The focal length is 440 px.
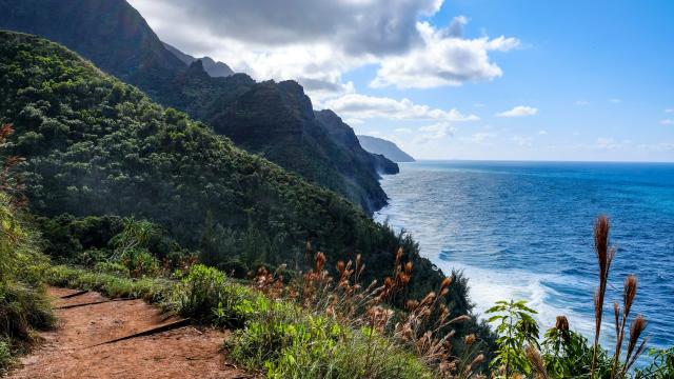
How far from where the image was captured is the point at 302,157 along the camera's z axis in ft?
228

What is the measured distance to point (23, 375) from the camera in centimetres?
429

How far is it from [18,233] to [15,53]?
31411mm

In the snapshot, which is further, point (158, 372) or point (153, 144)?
point (153, 144)

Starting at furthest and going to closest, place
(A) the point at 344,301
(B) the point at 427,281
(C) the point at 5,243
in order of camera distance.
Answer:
(B) the point at 427,281 → (A) the point at 344,301 → (C) the point at 5,243

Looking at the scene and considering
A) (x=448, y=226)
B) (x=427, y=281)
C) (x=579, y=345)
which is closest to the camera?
(x=579, y=345)

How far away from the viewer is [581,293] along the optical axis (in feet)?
123

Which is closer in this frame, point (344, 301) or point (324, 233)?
point (344, 301)

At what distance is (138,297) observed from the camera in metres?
7.49

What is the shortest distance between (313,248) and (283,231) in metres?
2.36

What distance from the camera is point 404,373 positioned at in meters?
4.28

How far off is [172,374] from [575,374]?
392 cm

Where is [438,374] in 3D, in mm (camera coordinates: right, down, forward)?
(1082, 1968, 4648)

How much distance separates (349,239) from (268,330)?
2600 cm

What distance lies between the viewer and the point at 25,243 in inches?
235

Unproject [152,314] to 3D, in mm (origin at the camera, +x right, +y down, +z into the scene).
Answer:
(-2759, 1863, 6516)

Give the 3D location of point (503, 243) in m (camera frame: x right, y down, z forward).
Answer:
(22.72, 7.38, 59.41)

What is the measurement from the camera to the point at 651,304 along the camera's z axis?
34.1 meters

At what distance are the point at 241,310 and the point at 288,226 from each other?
75.6ft

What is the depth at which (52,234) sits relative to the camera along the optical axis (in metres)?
12.3

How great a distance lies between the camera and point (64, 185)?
19.4 metres

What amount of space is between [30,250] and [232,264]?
11388 millimetres

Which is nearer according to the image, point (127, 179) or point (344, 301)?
point (344, 301)
